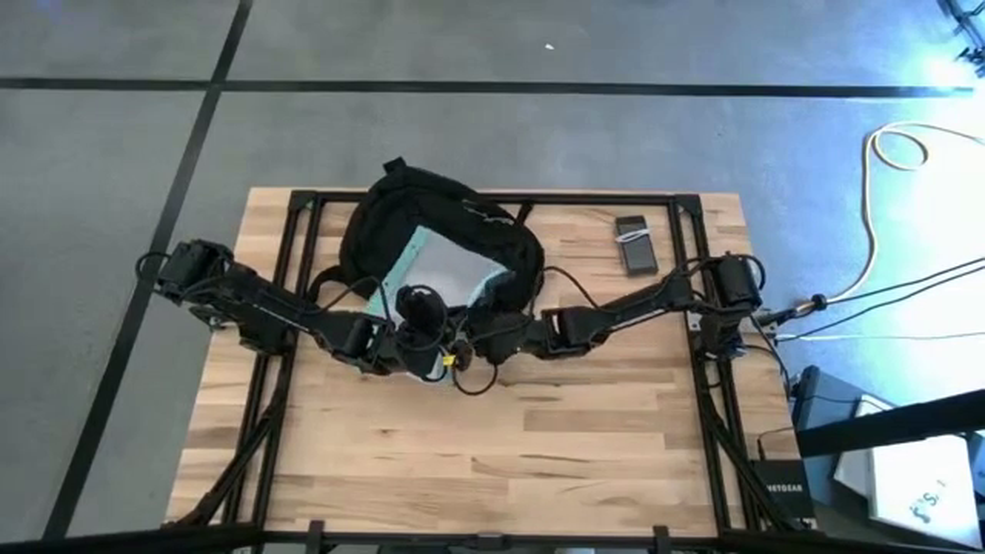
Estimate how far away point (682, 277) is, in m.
0.70
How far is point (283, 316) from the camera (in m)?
0.70
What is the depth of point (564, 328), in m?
0.81
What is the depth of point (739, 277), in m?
0.69
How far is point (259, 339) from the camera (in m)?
0.89
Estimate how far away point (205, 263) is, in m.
0.70
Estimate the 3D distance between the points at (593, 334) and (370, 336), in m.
0.35
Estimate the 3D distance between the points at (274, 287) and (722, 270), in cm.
64.3
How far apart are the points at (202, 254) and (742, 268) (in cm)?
76.8
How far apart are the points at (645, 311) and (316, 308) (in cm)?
48.9
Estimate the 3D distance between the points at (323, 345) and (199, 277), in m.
0.20
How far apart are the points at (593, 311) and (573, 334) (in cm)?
5.0
